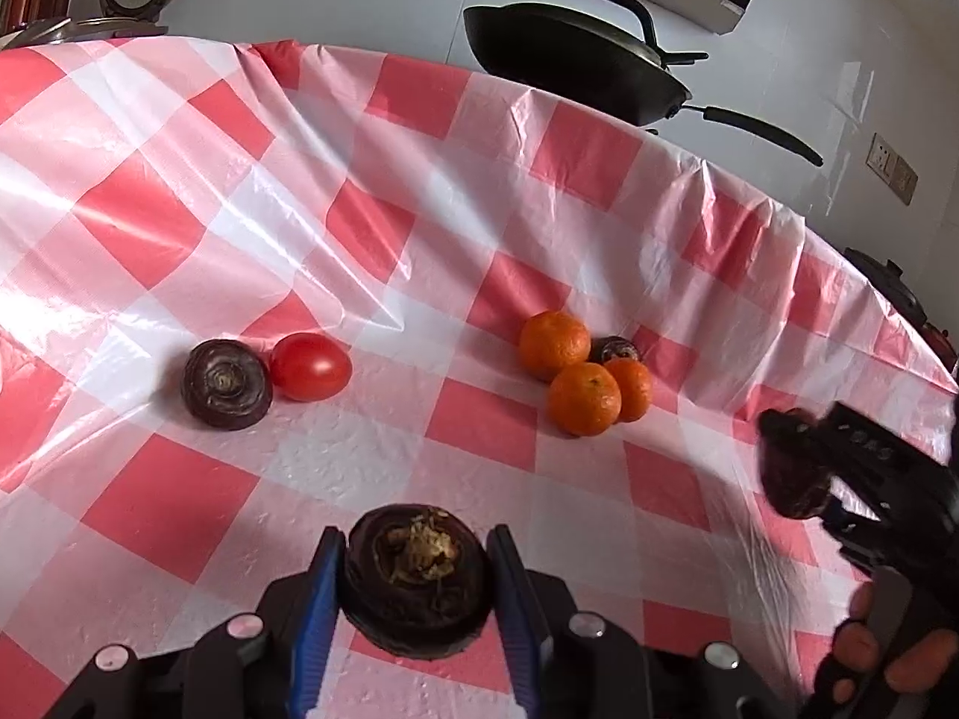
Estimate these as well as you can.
Question: Need depth of the orange located at (584, 395) from the camera. Answer in cm. Just the number.
Answer: 23.4

Question: Need depth of the red tomato located at (310, 368) from the camera. Answer in cm. Just the number.
Answer: 20.7

Question: Need depth of the dark purple fruit located at (227, 382) from the camera. Answer in cm. Just the number.
Answer: 18.5

Question: Need depth of the black wok located at (563, 51) from the camera. Answer in cm. Just the number.
Answer: 36.1

Question: how wide would u say the red tomato located at (310, 368) is
Answer in cm. Just the number.
Answer: 3.9

